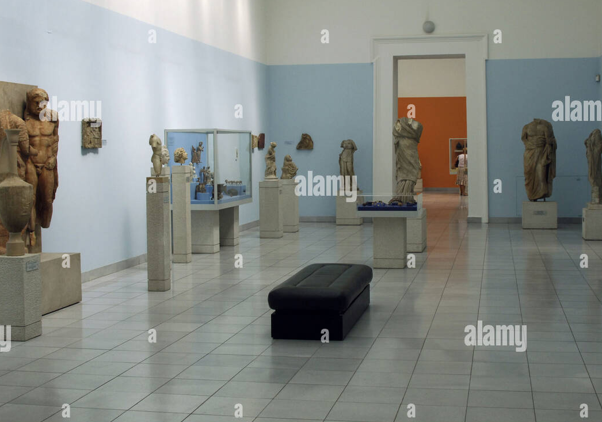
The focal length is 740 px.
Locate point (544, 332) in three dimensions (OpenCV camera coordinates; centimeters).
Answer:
(237, 118, 714)

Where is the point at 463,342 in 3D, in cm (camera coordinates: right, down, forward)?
(150, 122, 684)

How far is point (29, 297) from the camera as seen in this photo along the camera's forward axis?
23.7ft

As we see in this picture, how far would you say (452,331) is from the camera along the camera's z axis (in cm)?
727

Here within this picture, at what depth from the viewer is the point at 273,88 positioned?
64.8 feet

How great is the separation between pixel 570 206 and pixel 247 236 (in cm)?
800

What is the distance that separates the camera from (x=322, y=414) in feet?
16.3

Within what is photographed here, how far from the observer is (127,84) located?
11.8 metres

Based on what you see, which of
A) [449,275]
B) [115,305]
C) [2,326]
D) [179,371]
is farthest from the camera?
[449,275]

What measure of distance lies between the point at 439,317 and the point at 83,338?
12.0 ft

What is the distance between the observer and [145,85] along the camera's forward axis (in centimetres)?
1243

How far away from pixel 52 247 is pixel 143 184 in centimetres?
287

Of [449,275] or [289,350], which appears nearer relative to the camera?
[289,350]

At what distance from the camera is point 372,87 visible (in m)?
19.1

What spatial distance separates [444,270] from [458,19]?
950cm

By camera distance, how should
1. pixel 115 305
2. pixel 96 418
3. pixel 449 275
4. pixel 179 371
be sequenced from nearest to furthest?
1. pixel 96 418
2. pixel 179 371
3. pixel 115 305
4. pixel 449 275

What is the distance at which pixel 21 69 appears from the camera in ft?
29.9

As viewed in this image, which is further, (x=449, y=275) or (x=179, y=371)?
(x=449, y=275)

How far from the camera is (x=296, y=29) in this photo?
19485 mm

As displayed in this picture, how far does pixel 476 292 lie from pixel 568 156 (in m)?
9.91

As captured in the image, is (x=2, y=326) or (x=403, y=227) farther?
(x=403, y=227)

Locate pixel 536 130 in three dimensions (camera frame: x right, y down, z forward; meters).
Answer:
(5.30, -1.82, 16.57)

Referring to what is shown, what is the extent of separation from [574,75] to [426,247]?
23.7ft
